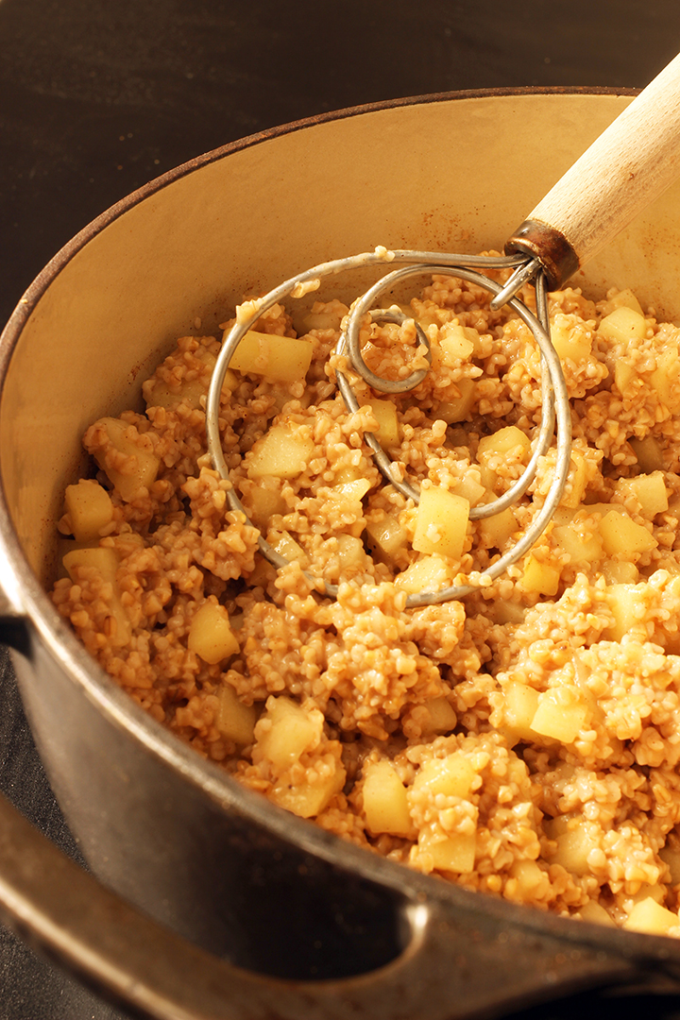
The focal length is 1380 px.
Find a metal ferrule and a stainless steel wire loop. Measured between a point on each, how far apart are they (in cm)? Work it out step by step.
Metal ferrule: pixel (546, 250), depth: about 29.9 cm
Stainless steel wire loop: pixel (383, 385), depth: about 31.0 cm
Offset in the image plane: about 4.5 cm
Depth offset = 31.0 - 29.9 = 1.1 cm
Total distance = sqrt(offset in the image plane^2 + depth offset^2) = sqrt(4.5^2 + 1.1^2) = 4.6 cm
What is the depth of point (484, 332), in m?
0.328
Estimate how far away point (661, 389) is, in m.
0.321
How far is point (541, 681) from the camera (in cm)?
28.6
